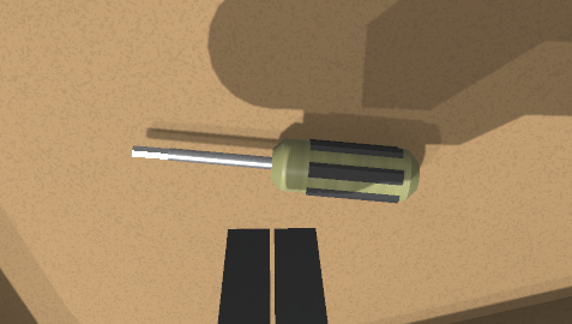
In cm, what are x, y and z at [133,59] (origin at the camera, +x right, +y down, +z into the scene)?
(-4.2, -2.8, 15.2)

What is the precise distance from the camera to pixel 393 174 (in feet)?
0.49

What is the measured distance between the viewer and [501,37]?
0.15 metres

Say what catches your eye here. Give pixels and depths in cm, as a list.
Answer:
- screwdriver (319, 167): 15.0 cm
- bin (248, 29): 14.8 cm

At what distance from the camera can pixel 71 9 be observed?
146 mm

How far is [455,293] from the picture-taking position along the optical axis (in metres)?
0.19

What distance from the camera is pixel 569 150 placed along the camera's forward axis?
0.16m

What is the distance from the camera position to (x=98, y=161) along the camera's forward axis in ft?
0.55

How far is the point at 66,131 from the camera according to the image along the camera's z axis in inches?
6.43

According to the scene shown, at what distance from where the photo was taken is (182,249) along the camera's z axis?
18.2cm

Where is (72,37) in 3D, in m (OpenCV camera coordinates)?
(-0.058, -0.033, 0.150)
